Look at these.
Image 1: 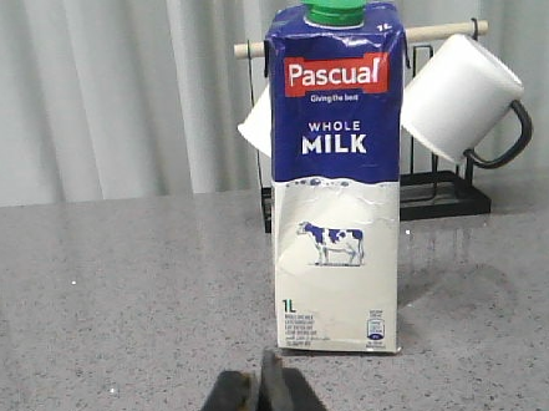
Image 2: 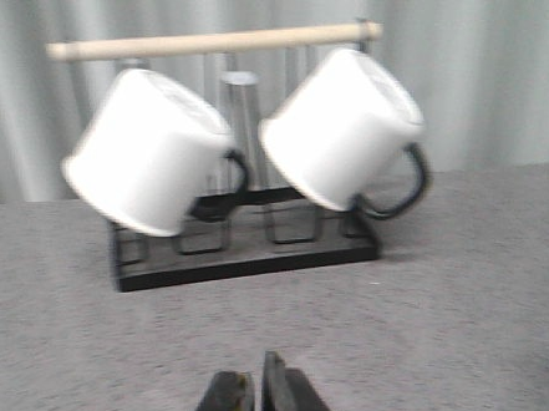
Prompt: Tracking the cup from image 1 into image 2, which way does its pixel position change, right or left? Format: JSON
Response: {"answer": "left"}

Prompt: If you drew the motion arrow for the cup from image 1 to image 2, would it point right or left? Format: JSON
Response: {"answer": "left"}

